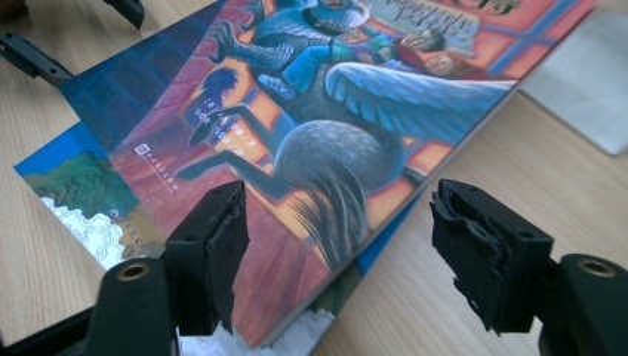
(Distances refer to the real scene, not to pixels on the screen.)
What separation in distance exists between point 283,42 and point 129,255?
133 millimetres

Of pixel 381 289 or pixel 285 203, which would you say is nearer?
pixel 285 203

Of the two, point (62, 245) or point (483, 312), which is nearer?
point (483, 312)

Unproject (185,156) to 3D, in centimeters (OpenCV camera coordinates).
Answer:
(-5.6, -0.9, 14.1)

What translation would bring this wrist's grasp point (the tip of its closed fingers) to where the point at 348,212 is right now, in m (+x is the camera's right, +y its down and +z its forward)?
(0.005, 0.007, 0.013)

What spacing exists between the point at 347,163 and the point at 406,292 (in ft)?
0.244

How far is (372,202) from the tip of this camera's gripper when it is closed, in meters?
0.021

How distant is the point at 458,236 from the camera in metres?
0.081

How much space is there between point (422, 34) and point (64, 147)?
199 mm

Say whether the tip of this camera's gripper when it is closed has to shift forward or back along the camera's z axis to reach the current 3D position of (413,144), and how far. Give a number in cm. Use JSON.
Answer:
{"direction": "forward", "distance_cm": 2.8}

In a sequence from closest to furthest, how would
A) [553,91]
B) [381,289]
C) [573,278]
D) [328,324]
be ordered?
[573,278], [328,324], [381,289], [553,91]

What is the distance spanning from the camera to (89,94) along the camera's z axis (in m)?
0.160

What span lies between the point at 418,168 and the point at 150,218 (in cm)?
12.1

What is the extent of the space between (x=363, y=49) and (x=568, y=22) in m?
0.106

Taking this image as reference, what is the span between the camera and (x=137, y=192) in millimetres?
131

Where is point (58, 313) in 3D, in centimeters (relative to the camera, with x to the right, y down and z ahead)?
(-12.4, 6.6, 15.5)

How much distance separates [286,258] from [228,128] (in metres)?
0.068

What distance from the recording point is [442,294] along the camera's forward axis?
0.160m

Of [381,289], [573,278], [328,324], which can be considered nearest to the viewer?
[573,278]

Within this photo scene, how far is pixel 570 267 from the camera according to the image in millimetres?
61

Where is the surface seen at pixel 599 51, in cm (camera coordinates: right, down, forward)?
(21.4, -9.5, 24.0)

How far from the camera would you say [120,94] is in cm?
16.0

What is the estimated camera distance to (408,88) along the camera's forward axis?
0.157m

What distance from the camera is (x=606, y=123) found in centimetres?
20.7

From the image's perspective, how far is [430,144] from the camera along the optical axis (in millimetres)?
140

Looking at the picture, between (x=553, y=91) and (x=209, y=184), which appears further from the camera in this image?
(x=553, y=91)

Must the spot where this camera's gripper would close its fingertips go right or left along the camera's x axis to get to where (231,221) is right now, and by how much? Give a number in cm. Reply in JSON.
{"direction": "left", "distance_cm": 2.8}
